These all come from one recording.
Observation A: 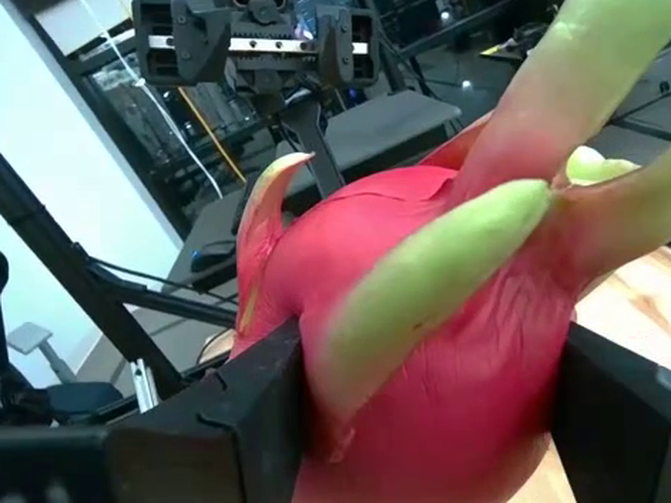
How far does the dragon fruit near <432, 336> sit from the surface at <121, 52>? 388.7 cm
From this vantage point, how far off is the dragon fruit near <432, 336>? 8.0 cm
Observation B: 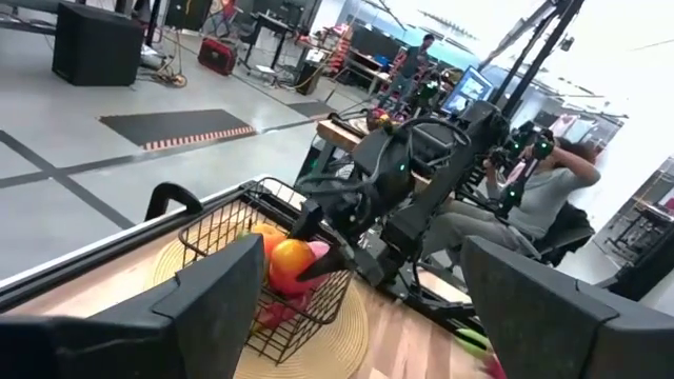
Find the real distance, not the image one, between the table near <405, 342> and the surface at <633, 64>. 528.4 cm
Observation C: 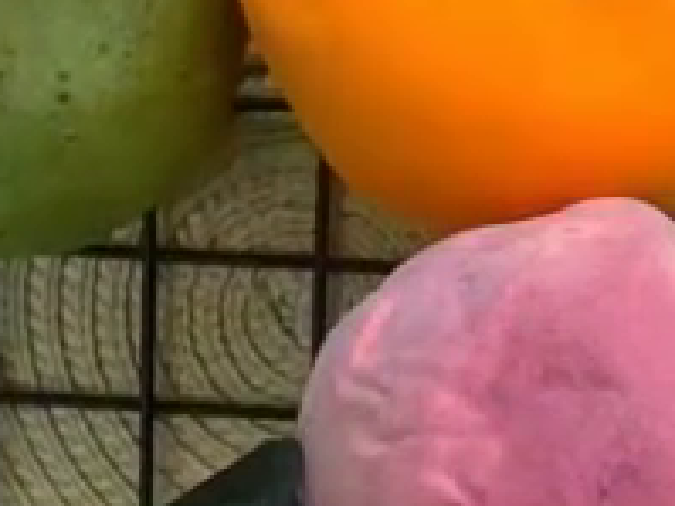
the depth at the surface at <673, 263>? 9.6 cm
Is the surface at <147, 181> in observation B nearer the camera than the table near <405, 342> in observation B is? No
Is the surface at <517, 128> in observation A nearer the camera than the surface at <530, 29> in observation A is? Yes
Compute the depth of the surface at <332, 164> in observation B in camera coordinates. 203.3 cm
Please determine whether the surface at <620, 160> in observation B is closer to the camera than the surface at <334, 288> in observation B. No
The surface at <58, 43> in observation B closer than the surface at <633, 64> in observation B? Yes
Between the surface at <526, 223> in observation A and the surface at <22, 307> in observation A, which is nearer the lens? The surface at <526, 223> in observation A
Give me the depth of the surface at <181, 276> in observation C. 19.5 cm
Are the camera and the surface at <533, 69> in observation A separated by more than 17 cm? No
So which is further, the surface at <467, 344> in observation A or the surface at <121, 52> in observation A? The surface at <121, 52> in observation A
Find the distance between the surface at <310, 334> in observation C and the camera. 19.0 cm
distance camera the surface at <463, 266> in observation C 10.3 cm
